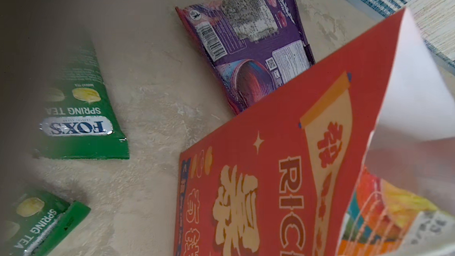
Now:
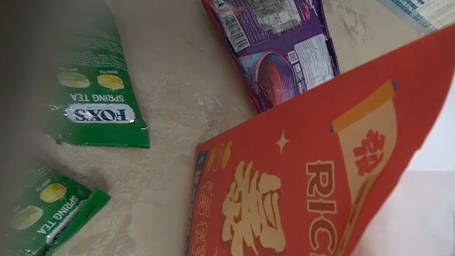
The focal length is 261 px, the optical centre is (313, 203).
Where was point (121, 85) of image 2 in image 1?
[97, 98]
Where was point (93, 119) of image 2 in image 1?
[69, 132]
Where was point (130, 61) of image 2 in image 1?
[106, 74]
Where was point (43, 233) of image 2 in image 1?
[20, 248]
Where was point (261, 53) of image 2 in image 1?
[238, 60]
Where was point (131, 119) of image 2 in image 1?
[109, 130]
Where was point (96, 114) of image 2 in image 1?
[73, 126]
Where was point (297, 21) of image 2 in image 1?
[273, 29]
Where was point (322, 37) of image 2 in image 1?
[300, 44]
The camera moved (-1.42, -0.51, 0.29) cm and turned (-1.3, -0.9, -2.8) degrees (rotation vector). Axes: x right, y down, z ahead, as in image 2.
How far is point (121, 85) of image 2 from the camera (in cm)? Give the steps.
Match in image 1: (97, 98)
Lens distortion: small, but non-square pixels can throw off triangulation
Estimated depth ≈ 22.2 cm
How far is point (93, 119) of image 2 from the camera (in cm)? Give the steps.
Match in image 1: (69, 132)
Lens distortion: small, but non-square pixels can throw off triangulation
Estimated depth ≈ 21.2 cm
